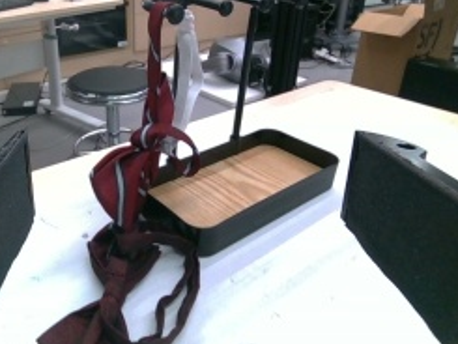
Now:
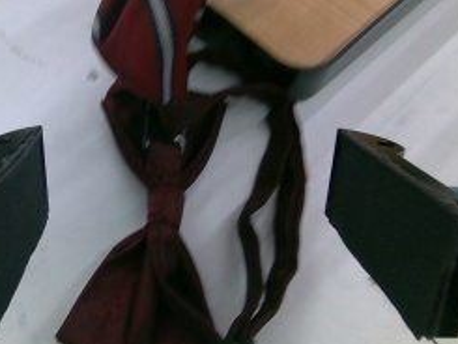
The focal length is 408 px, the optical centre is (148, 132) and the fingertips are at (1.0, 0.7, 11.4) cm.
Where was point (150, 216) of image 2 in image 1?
[104, 294]
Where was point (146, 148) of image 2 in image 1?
[108, 260]
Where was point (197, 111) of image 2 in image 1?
[139, 242]
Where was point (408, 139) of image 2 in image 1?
[268, 280]
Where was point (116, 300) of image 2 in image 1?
[75, 330]
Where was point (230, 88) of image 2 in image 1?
[159, 235]
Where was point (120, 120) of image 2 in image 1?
[97, 252]
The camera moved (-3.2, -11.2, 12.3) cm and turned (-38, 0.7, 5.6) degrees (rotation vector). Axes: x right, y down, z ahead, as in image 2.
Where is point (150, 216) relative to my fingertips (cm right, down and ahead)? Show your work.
In image 1: (104, 294)
Lens distortion: small
Without the rotation = (104, 294) rotated by (38, -0.7, -5.6) degrees = (102, 17)
Disparity in y = 17 - 216 = -199 px
Pixels from centre = 17 - 132 = -115 px
Depth = (focal length * move down - pixels from centre * move ahead) / disparity = (408 * (-11.2) - (-115) * 12.3) / (-199) = (-4569.6 - (-1414.5)) / (-199) = -3155.1 / (-199) = 15.9 cm
Right of the camera = (x - centre x) * depth / focal length = (150 - 148) * 15.9 / 408 = 0.1 cm
Down from the camera = (y - centre y) * depth / focal length = (216 - 132) * 15.9 / 408 = 3.3 cm
From the fingertips = (right, down, depth) - fingertips = (0.1, 3.3, 15.9) - (1.0, 0.7, 11.4) = (-0.9, 2.6, 4.5) cm
If I closed now, would that point be between the fingertips? no
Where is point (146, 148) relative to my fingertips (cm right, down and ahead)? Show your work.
In image 1: (108, 260)
Lens distortion: small
Without the rotation = (108, 260) rotated by (38, -0.7, -5.6) degrees = (101, -17)
Disparity in y = -17 - 148 = -165 px
Pixels from centre = -17 - 132 = -149 px
Depth = (focal length * move down - pixels from centre * move ahead) / disparity = (408 * (-11.2) - (-149) * 12.3) / (-165) = (-4569.6 - (-1832.7)) / (-165) = -2736.9 / (-165) = 16.6 cm
Right of the camera = (x - centre x) * depth / focal length = (146 - 148) * 16.6 / 408 = -0.1 cm
Down from the camera = (y - centre y) * depth / focal length = (148 - 132) * 16.6 / 408 = 0.7 cm
From the fingertips = (right, down, depth) - fingertips = (-0.1, 0.7, 16.6) - (1.0, 0.7, 11.4) = (-1.1, 0.0, 5.2) cm
If I closed now, would that point be between the fingertips? no
